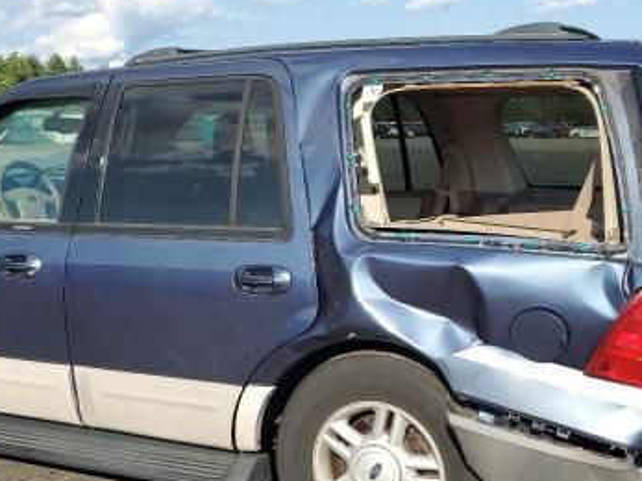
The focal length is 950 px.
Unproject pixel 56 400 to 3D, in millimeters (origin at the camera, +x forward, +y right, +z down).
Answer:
(4047, -1149, 694)

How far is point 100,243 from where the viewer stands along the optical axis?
392 cm

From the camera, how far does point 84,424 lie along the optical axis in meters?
4.03

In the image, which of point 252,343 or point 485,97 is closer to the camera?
point 252,343

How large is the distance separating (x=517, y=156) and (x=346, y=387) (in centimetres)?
215

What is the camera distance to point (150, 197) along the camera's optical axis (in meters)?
3.90

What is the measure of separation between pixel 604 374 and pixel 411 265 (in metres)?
0.74

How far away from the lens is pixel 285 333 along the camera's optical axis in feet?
11.5

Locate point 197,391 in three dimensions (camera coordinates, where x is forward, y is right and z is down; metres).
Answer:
(3.73, -0.49, 0.60)

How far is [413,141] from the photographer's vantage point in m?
5.05

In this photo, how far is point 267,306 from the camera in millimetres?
3541

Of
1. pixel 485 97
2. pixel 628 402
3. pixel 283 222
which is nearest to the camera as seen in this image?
pixel 628 402

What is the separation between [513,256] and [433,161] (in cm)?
198

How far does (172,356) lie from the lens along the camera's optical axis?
3.75 m

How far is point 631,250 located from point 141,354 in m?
1.91

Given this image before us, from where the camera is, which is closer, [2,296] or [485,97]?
[2,296]

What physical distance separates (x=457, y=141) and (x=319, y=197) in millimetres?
1826

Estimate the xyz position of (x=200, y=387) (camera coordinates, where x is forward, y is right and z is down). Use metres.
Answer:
(3.72, -0.48, 0.58)

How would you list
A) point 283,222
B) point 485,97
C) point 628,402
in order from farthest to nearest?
1. point 485,97
2. point 283,222
3. point 628,402

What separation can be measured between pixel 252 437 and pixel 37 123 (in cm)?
179

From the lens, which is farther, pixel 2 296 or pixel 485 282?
pixel 2 296

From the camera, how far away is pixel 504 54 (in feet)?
11.2

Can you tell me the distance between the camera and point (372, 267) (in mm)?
3417
